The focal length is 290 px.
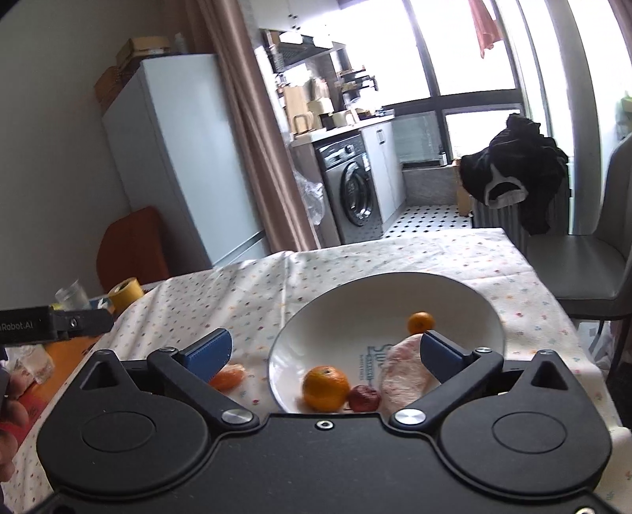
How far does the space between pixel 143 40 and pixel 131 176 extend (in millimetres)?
628

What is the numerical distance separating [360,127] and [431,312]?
2026 millimetres

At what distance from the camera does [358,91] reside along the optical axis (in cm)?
251.1

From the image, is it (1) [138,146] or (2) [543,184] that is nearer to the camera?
(2) [543,184]

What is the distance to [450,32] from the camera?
180.4 cm

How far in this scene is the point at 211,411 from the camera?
5.7 centimetres

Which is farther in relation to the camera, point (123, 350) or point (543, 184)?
point (543, 184)

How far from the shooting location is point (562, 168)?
0.753 meters

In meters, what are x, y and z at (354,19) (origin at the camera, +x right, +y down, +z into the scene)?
(0.289, -2.361, 2.156)

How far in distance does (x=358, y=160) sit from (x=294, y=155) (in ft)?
1.767

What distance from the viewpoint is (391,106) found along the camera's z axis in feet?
8.181

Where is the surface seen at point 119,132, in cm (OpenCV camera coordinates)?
(-93.2, -58.1, 100.2)

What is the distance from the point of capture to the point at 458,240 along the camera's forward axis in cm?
43.7

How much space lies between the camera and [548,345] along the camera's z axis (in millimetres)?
208

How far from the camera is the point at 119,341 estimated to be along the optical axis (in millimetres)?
404

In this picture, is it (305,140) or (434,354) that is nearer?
(434,354)

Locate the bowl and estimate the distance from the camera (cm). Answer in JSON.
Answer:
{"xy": [395, 293], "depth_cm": 31.8}

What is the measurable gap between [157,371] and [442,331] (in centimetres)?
25.7
